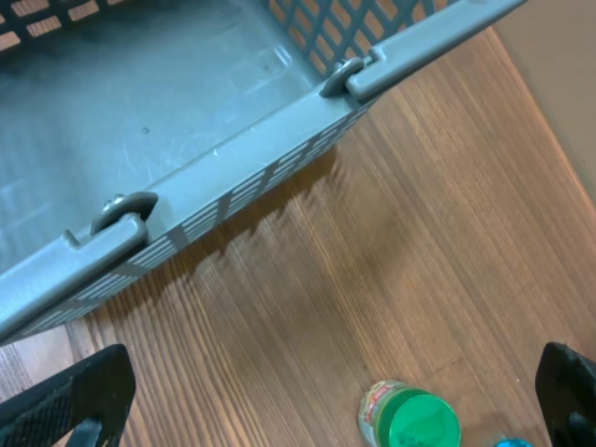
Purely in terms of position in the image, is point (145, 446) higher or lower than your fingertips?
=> lower
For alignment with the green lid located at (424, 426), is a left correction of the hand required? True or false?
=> false
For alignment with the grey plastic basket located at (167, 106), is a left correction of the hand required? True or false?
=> true
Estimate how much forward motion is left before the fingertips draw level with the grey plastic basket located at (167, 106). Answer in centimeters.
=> around 32.9 cm
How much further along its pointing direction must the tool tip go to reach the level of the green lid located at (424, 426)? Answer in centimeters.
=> around 15.5 cm
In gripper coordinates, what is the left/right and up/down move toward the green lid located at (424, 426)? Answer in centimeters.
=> right by 7.2 cm / down by 22.6 cm
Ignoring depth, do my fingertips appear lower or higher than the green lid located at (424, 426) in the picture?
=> higher
